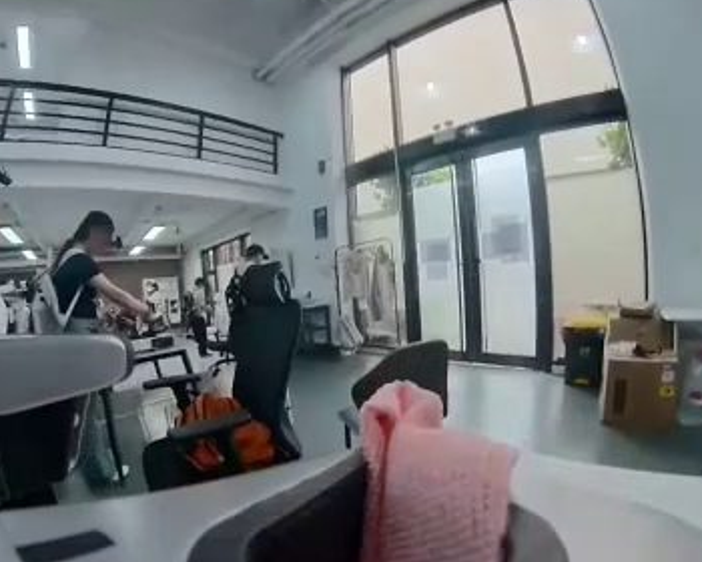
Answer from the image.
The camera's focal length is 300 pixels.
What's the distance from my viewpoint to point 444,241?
Around 3.48 metres
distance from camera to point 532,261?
Around 2.79 metres
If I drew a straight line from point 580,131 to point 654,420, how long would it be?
Around 2.67 metres
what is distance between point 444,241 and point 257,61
Around 4.49 metres
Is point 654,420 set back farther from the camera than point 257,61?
No
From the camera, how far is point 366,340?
Around 4.26 metres
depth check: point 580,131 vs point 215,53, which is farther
Point 215,53
